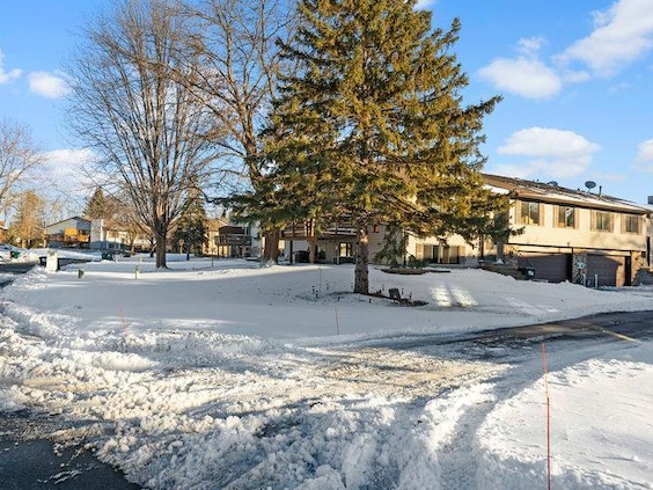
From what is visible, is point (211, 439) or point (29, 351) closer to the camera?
point (211, 439)

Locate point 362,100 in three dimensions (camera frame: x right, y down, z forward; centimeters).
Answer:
(114, -450, 1540)

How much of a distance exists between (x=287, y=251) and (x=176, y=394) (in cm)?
4025

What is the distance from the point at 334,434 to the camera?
15.7 feet

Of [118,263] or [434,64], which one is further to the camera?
[118,263]

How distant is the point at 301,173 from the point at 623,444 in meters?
11.0

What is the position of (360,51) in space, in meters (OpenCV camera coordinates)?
(1.01, -5.68, 14.55)

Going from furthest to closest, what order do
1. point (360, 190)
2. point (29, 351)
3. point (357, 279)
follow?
point (357, 279) > point (360, 190) > point (29, 351)

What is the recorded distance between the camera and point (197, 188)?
86.9 feet

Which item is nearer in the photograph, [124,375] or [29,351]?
[124,375]

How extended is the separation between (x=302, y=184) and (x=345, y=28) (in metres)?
5.12

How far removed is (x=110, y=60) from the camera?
2585 centimetres

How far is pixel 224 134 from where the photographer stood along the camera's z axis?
2581 cm

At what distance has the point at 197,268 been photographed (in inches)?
1224

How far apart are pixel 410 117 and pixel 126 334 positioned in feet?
31.3

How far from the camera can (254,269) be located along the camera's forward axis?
24.2m

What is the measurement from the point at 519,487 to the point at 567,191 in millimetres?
39919

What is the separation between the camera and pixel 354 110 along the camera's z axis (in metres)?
14.2

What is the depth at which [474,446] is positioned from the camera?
4498 millimetres

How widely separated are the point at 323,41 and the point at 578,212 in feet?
84.3

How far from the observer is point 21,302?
15.1 m

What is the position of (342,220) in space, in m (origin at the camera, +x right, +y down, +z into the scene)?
(0.54, -0.84, 17.09)

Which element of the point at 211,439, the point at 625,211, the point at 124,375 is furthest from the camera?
the point at 625,211
